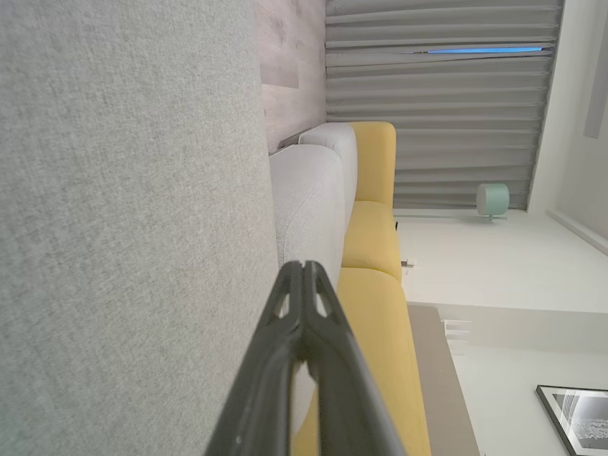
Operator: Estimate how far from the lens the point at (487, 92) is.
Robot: 327.7 centimetres
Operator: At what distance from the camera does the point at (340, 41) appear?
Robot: 332.5 centimetres
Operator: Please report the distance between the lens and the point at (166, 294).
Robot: 17.6 centimetres
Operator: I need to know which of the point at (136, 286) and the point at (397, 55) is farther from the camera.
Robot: the point at (397, 55)
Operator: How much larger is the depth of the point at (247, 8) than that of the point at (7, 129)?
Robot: 22.1 centimetres
